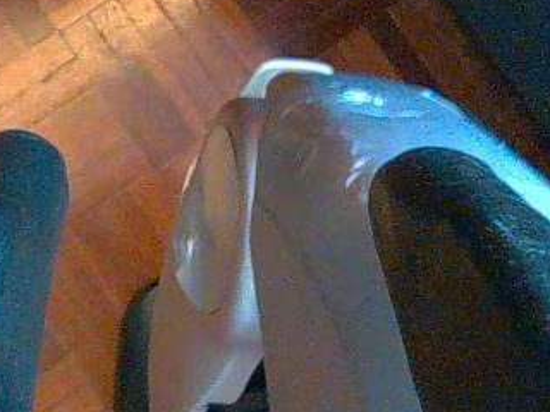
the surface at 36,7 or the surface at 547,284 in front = surface at 547,284
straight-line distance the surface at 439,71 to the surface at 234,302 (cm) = 39.4
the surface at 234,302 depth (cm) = 22.6
